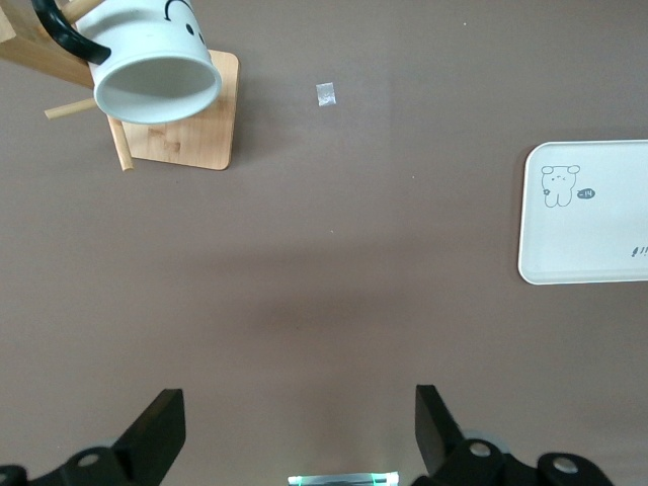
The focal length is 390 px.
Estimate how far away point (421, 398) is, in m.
0.14
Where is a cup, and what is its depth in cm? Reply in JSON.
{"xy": [145, 51], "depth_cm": 26.7}
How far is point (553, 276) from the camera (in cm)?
61.8
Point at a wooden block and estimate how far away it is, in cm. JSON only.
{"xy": [196, 141], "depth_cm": 55.9}
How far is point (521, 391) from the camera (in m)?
0.66
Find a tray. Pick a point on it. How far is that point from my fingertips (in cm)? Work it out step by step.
Where the fingertips would meet: at (302, 395), depth ≈ 16.4 cm
Tray: at (583, 233), depth ≈ 60.8 cm
Ahead = object depth - fingertip depth = 60.8 - 16.4 = 44.4 cm
Right of the fingertips ≈ 41.1 cm
Down from the fingertips ≈ -8.4 cm
Straight-line distance = √(ahead² + right² + down²) = √(44.4² + 41.1² + (-8.4)²) = 61.1 cm
